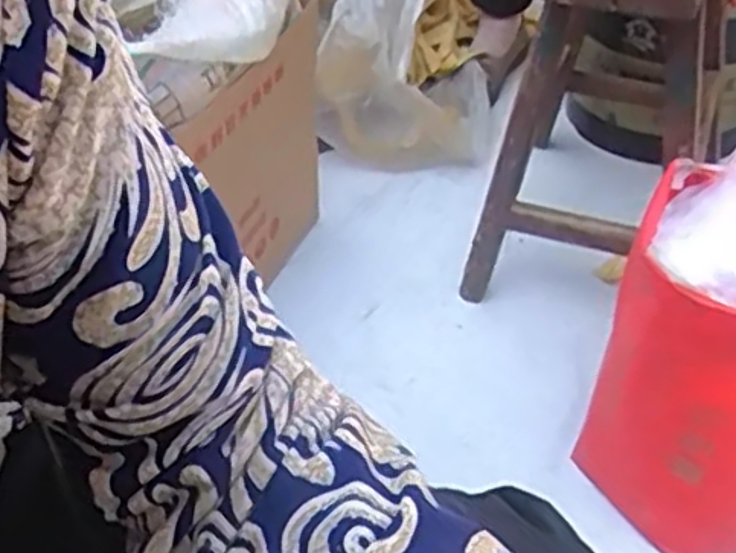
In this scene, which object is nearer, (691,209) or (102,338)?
(102,338)

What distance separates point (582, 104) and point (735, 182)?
522mm

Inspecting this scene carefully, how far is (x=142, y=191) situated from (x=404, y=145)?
0.978 metres

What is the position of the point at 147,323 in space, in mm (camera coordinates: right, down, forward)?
(-66, 14, 266)

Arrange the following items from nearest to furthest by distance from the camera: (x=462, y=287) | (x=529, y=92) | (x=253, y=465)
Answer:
(x=253, y=465), (x=529, y=92), (x=462, y=287)

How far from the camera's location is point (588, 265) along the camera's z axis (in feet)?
3.529

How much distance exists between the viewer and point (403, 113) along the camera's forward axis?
3.767 feet

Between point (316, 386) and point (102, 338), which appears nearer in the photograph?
point (102, 338)

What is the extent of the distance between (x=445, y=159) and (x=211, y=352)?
951 millimetres

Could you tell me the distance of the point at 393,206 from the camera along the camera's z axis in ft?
3.884

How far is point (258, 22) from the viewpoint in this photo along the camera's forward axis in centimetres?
82.0

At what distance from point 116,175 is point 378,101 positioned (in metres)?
0.941

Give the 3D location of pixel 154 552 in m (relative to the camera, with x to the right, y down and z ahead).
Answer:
(-0.075, 0.097, 0.314)

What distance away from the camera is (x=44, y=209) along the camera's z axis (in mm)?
227

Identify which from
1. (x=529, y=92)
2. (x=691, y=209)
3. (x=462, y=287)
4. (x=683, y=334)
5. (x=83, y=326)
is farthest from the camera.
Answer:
(x=462, y=287)

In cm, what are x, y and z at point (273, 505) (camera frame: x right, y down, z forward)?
(-3.1, 7.5, 29.3)

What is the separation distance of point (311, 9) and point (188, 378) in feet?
2.403

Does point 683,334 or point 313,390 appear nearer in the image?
point 313,390

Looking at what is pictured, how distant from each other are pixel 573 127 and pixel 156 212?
108.4 centimetres

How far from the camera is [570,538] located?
351mm

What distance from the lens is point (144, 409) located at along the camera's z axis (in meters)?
0.282

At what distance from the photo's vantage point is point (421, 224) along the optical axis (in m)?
1.165

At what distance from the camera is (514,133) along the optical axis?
897 mm
